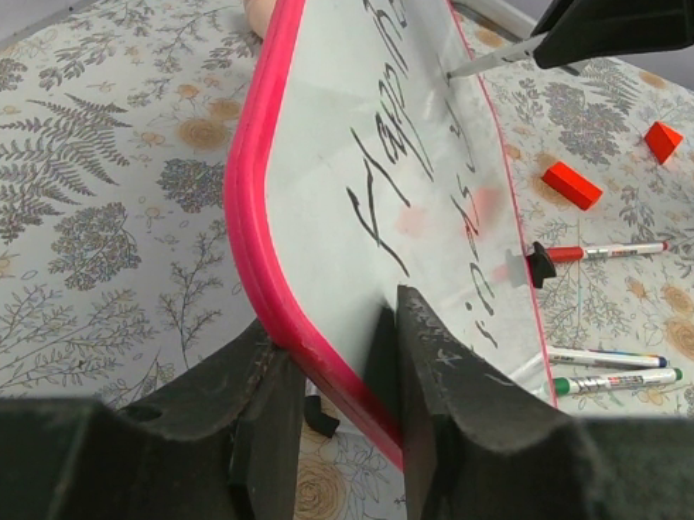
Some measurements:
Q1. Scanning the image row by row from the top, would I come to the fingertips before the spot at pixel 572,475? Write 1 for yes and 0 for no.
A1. 1.

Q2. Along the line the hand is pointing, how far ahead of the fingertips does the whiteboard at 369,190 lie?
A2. Still 3.0 cm.

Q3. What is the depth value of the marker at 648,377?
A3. It's about 41.7 cm away.

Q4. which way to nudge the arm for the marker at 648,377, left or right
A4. Looks like right.

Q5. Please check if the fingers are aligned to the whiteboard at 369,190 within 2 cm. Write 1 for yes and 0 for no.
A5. 1

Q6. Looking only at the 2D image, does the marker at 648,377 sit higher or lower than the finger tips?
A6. The marker at 648,377 is lower in the 2D image.

